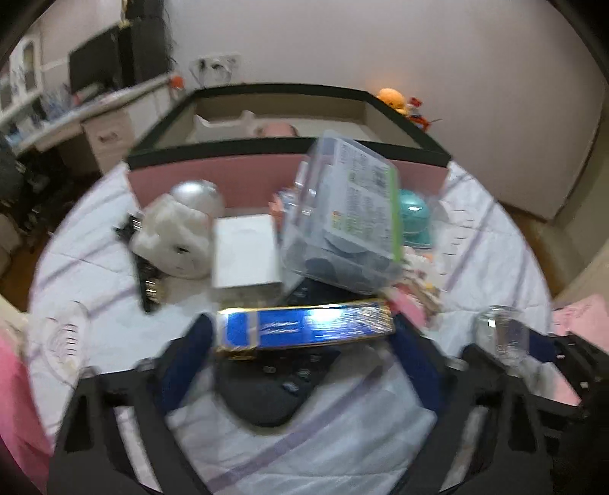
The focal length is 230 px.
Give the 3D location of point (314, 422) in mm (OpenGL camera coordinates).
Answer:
(8, -83, -91)

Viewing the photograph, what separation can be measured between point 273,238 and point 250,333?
0.211ft

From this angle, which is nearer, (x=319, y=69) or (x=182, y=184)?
(x=182, y=184)

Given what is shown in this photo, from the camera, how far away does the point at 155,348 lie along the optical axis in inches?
4.15

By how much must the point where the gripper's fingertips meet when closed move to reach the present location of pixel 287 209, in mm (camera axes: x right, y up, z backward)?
(-7, 62, -23)

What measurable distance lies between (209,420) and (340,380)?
7.0cm

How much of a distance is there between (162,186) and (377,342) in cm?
18.6

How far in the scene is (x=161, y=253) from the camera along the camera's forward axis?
0.386ft

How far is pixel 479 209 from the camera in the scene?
0.22m

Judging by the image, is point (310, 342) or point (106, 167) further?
point (106, 167)

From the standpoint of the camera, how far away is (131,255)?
0.14 metres

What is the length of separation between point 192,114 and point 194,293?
28.7 cm

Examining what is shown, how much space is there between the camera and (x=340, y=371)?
10.9cm

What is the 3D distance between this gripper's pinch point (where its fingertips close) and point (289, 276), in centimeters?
2.5

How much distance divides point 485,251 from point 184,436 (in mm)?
271

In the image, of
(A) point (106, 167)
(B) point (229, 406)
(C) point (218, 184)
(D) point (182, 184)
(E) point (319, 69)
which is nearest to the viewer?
(B) point (229, 406)

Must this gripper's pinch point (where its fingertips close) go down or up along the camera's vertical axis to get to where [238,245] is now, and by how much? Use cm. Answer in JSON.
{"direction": "up", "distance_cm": 3.8}

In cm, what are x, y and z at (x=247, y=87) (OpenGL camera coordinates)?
(-7.9, 25.1, -29.0)

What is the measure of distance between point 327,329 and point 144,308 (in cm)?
10.9

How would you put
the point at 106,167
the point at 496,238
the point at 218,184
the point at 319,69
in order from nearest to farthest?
the point at 218,184 < the point at 496,238 < the point at 106,167 < the point at 319,69

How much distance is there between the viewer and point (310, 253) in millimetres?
101

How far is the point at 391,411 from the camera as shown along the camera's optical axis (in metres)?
0.09

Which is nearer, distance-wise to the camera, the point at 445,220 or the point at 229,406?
the point at 229,406

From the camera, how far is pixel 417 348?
0.261ft

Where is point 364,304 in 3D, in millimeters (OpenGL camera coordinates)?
(31, -25, -107)

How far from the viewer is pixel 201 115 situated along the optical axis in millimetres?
305

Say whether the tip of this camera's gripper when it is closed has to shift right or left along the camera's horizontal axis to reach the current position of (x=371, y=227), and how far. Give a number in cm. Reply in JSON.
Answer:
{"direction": "right", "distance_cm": 3.6}
